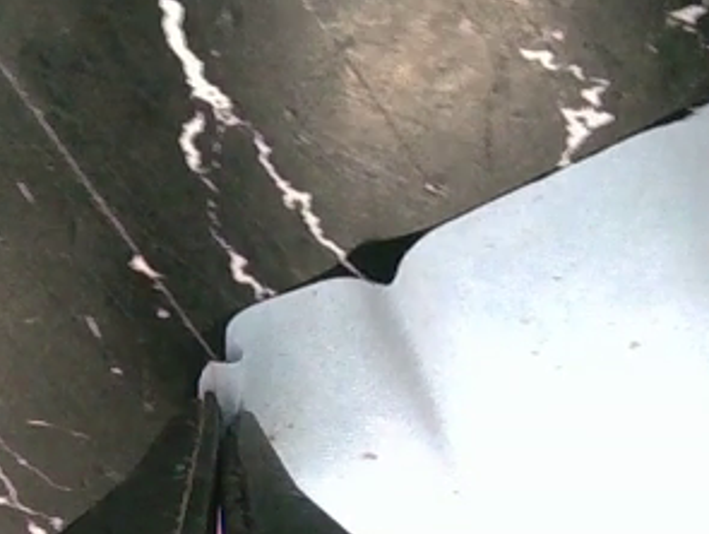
Tell me the distance from the viewpoint to the spot at pixel (44, 159). 0.125 meters
distance from camera to the spot at pixel (621, 46)? 0.131 meters
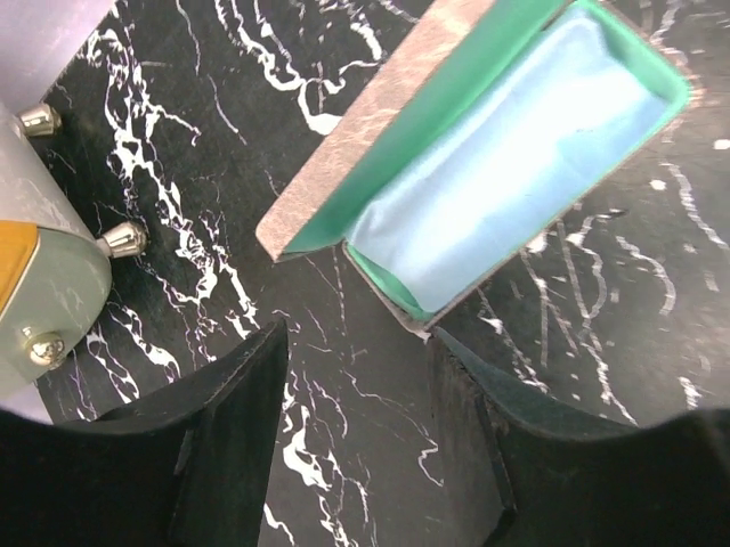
Tell me the distance from the viewpoint to the spot at pixel (260, 234). 0.187 meters
distance from camera to the spot at pixel (716, 221)? 0.188 meters
